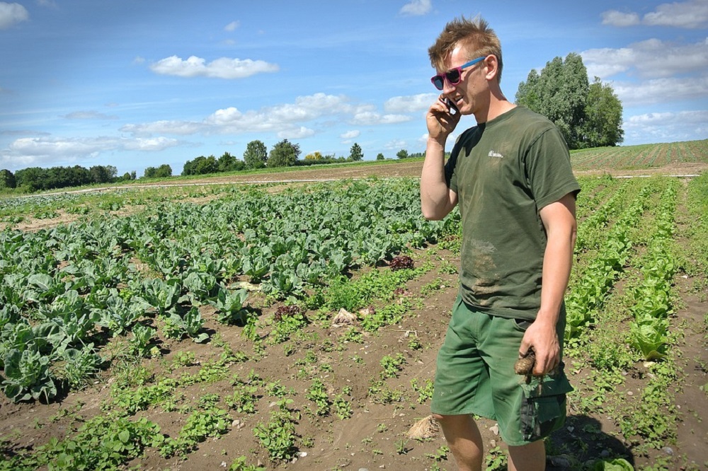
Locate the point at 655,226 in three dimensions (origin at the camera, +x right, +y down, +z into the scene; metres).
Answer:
(6.23, -0.18, 11.04)

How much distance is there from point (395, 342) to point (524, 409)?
3340 millimetres

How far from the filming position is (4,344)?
5117 mm

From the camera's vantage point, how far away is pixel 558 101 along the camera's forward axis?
69.4m

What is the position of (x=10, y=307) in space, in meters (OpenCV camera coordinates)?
(-4.07, 0.86, 6.32)

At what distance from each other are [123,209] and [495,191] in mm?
18995

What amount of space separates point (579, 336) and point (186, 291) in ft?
16.4

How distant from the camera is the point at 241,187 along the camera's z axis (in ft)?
83.2

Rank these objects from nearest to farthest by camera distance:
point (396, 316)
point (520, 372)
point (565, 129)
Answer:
point (520, 372), point (396, 316), point (565, 129)

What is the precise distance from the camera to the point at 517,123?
238 centimetres

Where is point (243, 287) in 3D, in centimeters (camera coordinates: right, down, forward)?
(-157, 74, 756)

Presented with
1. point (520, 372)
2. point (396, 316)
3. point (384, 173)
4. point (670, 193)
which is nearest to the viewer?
point (520, 372)

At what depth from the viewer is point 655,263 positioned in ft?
24.5

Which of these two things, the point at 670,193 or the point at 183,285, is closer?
the point at 183,285

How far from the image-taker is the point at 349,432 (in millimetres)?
4188

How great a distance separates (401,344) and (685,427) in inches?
102

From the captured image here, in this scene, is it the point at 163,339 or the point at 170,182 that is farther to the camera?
the point at 170,182

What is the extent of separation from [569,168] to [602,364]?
3.24 metres

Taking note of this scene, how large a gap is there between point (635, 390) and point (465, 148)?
123 inches

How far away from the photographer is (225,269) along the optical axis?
8070mm

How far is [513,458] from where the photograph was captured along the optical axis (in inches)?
99.9

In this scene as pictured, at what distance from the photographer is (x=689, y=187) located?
19.5 m
